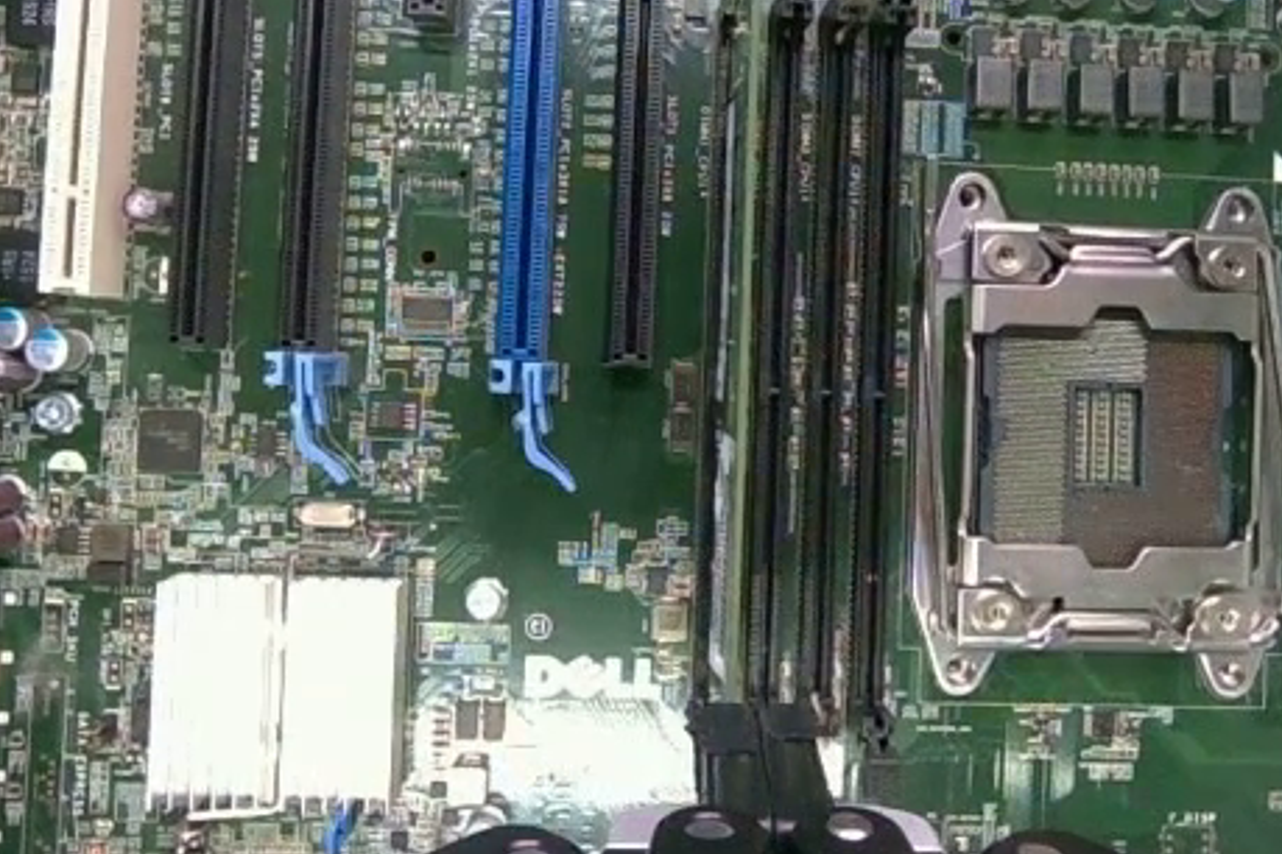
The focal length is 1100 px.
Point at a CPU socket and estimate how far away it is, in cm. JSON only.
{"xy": [1115, 506], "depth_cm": 22.0}
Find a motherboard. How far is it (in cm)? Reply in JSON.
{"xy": [836, 199], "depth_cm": 22.1}
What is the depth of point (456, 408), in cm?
21.6
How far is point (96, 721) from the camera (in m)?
0.209
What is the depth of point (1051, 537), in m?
0.219
